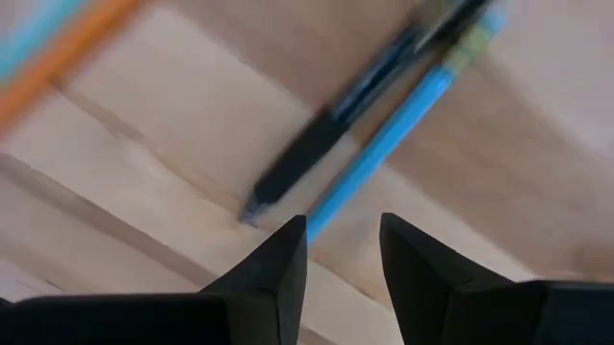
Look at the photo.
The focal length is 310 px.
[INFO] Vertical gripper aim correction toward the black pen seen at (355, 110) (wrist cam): up
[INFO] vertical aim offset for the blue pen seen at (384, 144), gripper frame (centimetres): up: 2.9
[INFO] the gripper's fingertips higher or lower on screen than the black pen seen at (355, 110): lower
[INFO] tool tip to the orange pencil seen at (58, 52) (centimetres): 11.2
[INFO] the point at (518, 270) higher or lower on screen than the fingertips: lower
